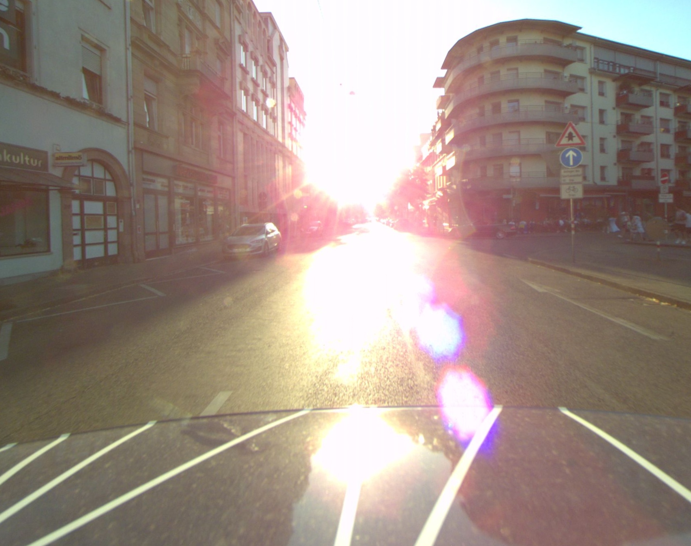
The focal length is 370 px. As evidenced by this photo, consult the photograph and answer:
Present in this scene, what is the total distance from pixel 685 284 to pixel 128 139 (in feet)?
57.4

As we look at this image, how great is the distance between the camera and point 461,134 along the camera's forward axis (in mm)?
33397

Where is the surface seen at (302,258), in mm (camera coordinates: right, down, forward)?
(-1774, -711, 15982)

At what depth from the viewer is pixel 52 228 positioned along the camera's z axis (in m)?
11.1

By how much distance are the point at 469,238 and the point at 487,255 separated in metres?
11.6

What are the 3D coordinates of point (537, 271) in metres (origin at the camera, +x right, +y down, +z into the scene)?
(5.77, -0.05, 10.70)

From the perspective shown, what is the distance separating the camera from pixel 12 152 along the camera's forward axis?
32.1 feet

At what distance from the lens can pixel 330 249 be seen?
19.3m

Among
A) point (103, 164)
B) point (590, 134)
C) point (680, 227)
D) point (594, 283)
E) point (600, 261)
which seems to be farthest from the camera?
point (590, 134)

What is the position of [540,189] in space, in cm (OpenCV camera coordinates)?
(1711, -722, 3028)

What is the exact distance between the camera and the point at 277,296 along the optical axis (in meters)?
8.46

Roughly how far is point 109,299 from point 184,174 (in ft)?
33.3

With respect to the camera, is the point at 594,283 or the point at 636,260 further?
the point at 636,260

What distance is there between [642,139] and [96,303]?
46.9m

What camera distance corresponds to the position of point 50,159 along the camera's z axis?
35.5 ft

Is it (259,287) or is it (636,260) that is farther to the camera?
(636,260)

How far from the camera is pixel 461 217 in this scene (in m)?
40.2

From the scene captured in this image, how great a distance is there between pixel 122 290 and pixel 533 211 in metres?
31.3

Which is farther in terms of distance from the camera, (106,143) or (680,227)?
(680,227)

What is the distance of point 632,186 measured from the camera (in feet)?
108

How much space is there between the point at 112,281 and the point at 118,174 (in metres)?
4.54

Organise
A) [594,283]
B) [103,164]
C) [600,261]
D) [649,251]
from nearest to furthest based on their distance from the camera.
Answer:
[594,283] → [600,261] → [103,164] → [649,251]

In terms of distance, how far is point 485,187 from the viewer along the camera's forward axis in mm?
31119
